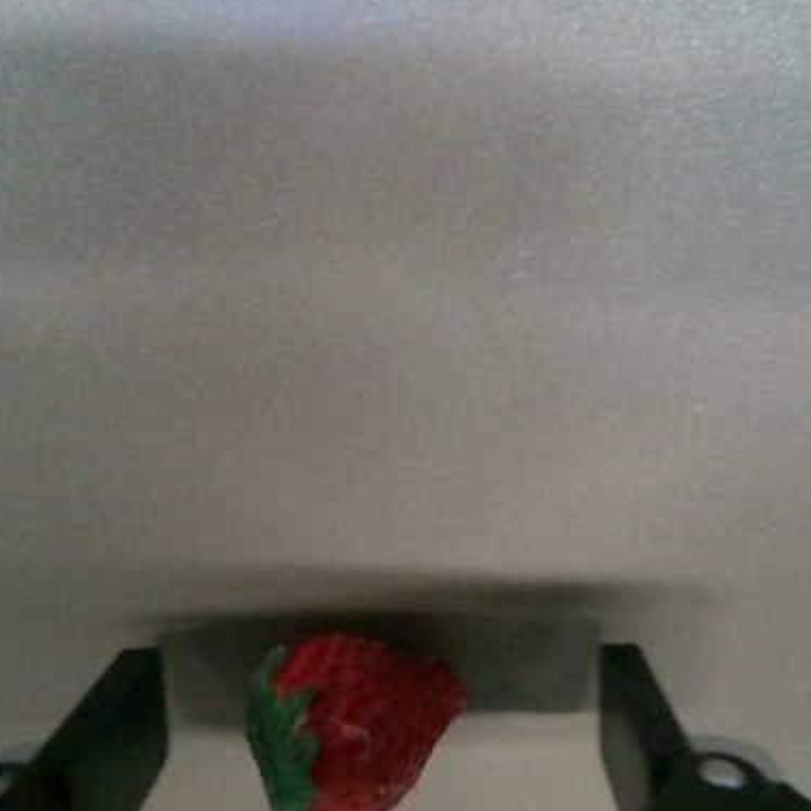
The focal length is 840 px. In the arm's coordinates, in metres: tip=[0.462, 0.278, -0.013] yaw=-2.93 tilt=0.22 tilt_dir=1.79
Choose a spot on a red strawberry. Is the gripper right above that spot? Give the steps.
Red strawberry: at (349, 713)
Going straight down, the gripper lands at: (383, 669)
Offset right in the picture ≈ -0.004 m
Offset up in the picture ≈ 0.015 m (measured parallel to the ground, though from here the point appears below the landing spot)
Picture right, in the arm's axes = (cos(yaw), sin(yaw)) = (cos(-2.93), sin(-2.93)) = (-0.978, -0.210)
Picture up, in the arm's axes = (-sin(yaw), cos(yaw)) = (0.210, -0.978)
Move = offset right × picture right + offset up × picture up = -0.004 × (-0.978, -0.210) + 0.015 × (0.210, -0.978) = (0.007, -0.014) m
Goal = tip + move = (0.462, 0.278) + (0.007, -0.014) = (0.469, 0.264) m
Length of the move = √(0.007² + (-0.014)²) = 0.016 m
Lined up (within 0.02 m)? 0.016 < 0.02, so yes
